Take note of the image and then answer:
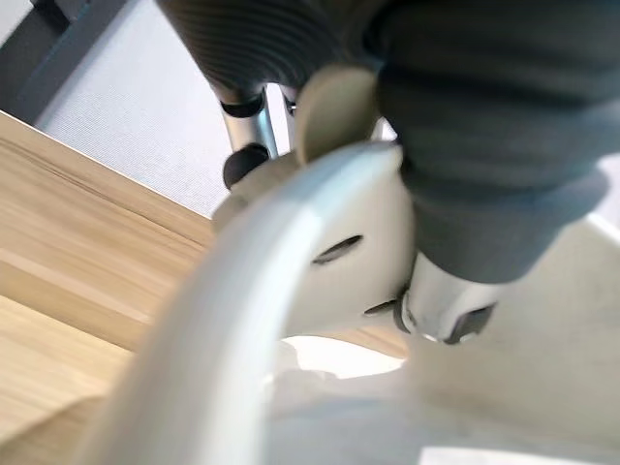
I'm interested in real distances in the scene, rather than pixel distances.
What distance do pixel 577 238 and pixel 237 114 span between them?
0.105m

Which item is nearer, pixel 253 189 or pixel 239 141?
pixel 253 189

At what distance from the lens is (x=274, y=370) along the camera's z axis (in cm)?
13.2

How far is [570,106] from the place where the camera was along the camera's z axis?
4.5cm

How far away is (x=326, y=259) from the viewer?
71mm

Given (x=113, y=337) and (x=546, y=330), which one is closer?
(x=546, y=330)

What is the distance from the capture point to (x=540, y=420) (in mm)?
107

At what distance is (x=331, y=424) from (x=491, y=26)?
0.128 m

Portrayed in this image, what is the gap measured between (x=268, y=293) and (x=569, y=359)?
10.7cm

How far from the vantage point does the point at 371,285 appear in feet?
0.265

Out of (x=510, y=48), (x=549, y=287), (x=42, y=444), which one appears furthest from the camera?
(x=42, y=444)

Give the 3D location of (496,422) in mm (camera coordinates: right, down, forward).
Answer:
(67, 69, 111)

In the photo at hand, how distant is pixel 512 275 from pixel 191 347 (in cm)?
6.5

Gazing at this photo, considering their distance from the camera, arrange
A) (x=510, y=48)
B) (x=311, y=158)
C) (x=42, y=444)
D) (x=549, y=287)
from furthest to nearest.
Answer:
1. (x=42, y=444)
2. (x=549, y=287)
3. (x=311, y=158)
4. (x=510, y=48)

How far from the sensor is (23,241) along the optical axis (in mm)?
130

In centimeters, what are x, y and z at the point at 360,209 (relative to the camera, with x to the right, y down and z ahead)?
(0.9, -0.6, 6.2)

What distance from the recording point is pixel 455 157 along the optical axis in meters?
0.050

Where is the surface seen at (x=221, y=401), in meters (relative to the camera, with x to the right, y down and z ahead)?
(-0.014, 0.023, 0.042)

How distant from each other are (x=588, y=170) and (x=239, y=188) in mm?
73

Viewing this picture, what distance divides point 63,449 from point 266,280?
13.4 centimetres

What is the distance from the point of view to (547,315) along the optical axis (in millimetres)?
91

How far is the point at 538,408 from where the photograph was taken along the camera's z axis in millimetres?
106

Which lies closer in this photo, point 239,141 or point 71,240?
point 239,141
